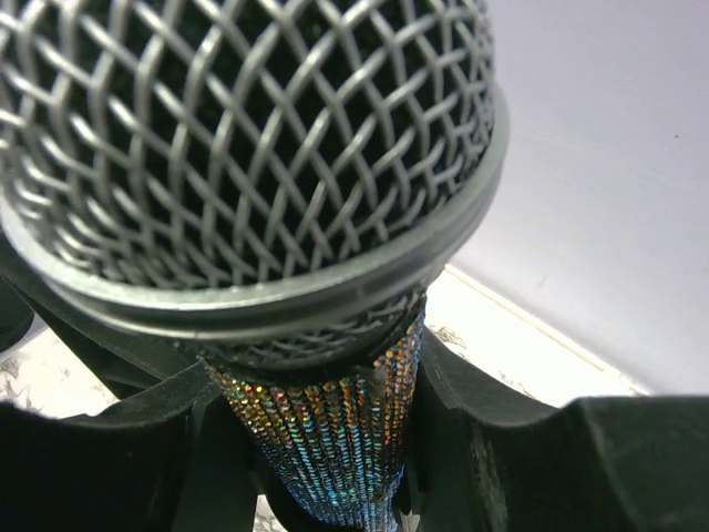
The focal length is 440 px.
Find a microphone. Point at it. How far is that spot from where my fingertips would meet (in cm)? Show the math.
Where the fingertips would meet: at (339, 326), depth: about 14.9 cm
Microphone: at (245, 182), depth: about 4.4 cm
Ahead = object depth - fingertip depth = 4.4 - 14.9 = -10.5 cm
Right of the fingertips: about -0.5 cm
Down from the fingertips: about -2.8 cm
Straight-line distance = sqrt(ahead^2 + right^2 + down^2) = sqrt((-10.5)^2 + (-0.5)^2 + (-2.8)^2) = 10.9 cm
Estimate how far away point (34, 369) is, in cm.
55.3
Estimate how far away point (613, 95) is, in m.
0.295
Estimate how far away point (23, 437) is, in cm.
4.0
